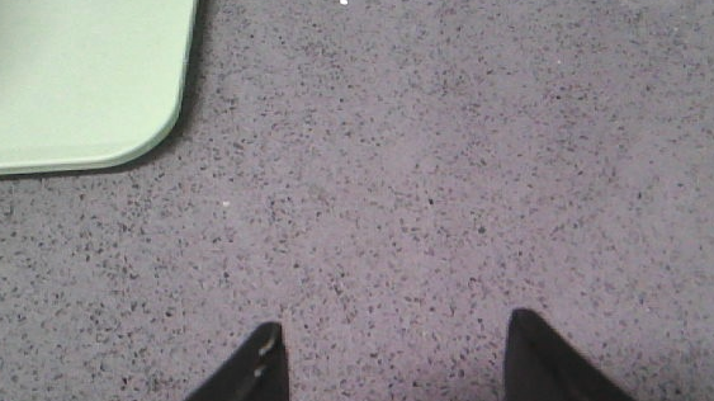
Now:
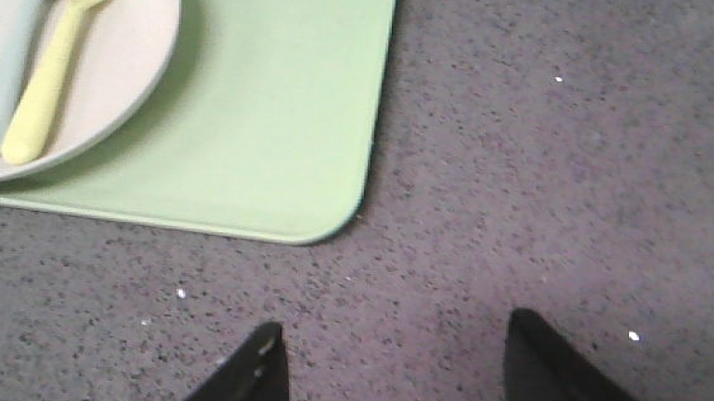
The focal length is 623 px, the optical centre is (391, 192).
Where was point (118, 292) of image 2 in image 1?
out of view
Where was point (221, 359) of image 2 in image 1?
[32, 292]
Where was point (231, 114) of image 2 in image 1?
[41, 66]
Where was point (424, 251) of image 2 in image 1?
[252, 154]
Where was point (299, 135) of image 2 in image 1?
[114, 72]
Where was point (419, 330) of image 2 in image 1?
[251, 225]
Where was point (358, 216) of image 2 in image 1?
[179, 133]
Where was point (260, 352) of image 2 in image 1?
on the gripper
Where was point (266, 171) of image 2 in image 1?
[79, 110]
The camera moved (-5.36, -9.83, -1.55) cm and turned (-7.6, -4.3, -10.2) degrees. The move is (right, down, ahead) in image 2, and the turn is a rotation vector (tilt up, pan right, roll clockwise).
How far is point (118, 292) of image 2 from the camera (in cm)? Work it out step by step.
Same point in image 1: out of view, so can't triangulate
Estimated depth ≈ 31.1 cm
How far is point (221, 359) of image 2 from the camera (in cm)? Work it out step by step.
Same point in image 1: (32, 292)
Lens distortion: small
With the camera's turn undone = (32, 292) rotated by (7.6, 4.3, 10.2) degrees = (89, 149)
Parallax in y = 149 - 359 = -210 px
Pixels from centre = 149 - 192 = -43 px
Depth = (focal length × move down - pixels from centre × move ahead) / parallax = (623 × (-9.83) - (-43) × (-1.55)) / (-210) = (-6124.09 - 66.65) / (-210) = -6190.74 / (-210) = 29.5 cm
